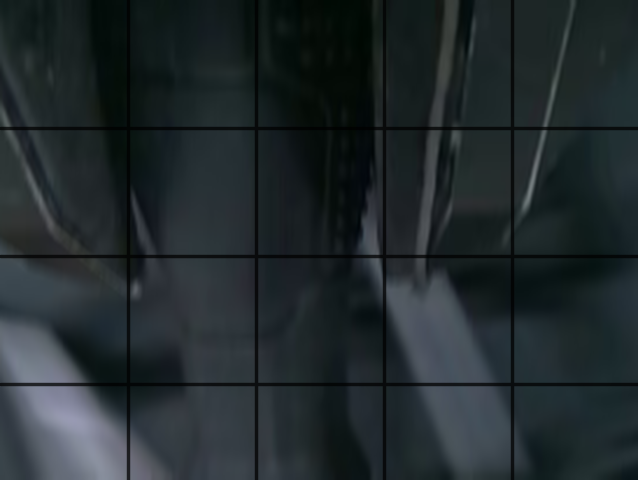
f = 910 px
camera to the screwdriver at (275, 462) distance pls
approx. 9 centimeters

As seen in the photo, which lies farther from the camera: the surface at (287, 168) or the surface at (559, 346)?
the surface at (559, 346)

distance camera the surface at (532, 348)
approx. 17 centimeters

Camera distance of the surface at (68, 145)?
approx. 7 centimeters

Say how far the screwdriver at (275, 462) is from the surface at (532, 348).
approx. 9 centimeters

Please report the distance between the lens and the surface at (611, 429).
approx. 17 centimeters

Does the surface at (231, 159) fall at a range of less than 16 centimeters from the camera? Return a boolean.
true

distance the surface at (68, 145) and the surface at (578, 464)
approx. 13 centimeters

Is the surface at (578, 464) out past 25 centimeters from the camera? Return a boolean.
false

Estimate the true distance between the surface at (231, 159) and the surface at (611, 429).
approx. 12 centimeters

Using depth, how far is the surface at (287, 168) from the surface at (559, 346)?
approx. 10 centimeters

